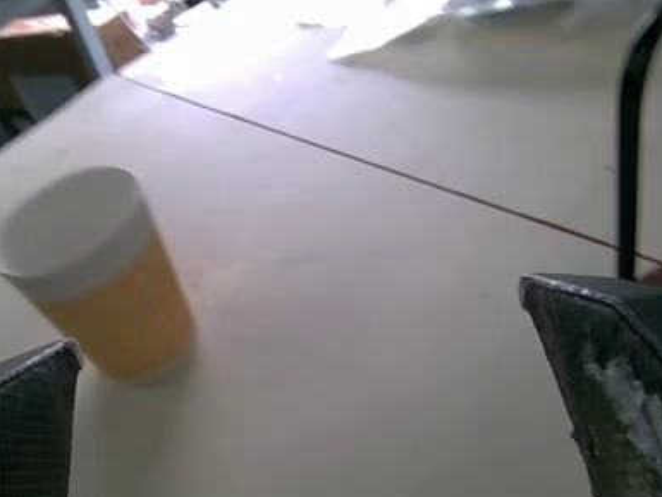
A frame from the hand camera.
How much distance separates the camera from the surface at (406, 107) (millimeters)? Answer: 433 mm.
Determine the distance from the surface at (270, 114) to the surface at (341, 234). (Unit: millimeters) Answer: 151 mm.
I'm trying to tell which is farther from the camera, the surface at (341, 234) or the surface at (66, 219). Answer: The surface at (341, 234).
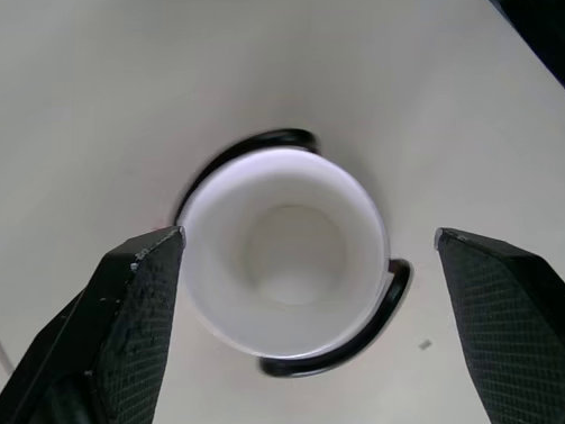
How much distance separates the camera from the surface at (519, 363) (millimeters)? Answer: 72 mm.
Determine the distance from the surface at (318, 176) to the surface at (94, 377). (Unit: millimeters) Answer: 137 mm.
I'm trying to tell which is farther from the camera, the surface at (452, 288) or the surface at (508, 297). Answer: The surface at (452, 288).
